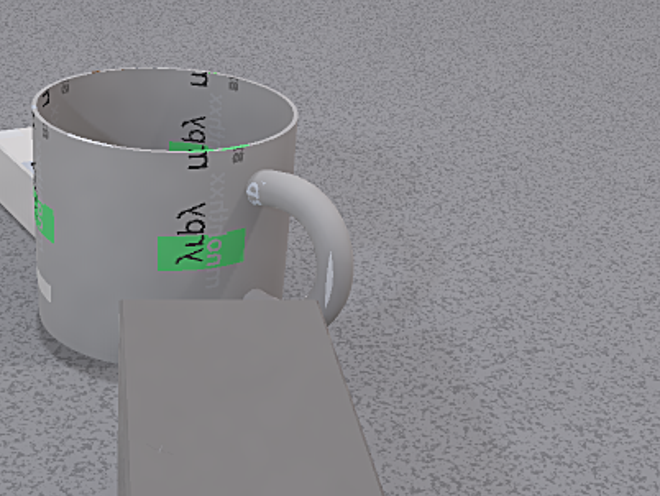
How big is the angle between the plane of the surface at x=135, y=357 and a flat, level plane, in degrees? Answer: 0 degrees
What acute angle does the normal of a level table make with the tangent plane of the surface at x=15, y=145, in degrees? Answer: 89 degrees
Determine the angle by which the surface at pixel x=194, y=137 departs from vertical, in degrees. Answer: 0 degrees
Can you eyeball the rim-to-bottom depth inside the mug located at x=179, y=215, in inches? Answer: 2 inches
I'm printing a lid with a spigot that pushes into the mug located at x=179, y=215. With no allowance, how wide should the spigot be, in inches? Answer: 3 inches
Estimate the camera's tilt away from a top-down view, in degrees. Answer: 66 degrees
